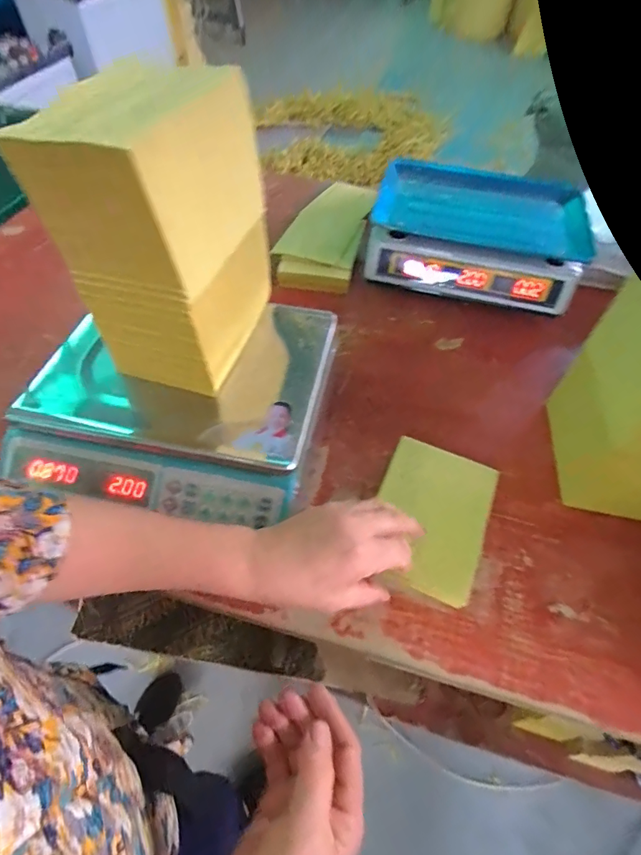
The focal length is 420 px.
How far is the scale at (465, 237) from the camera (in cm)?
71.5
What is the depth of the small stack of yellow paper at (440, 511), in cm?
44.8
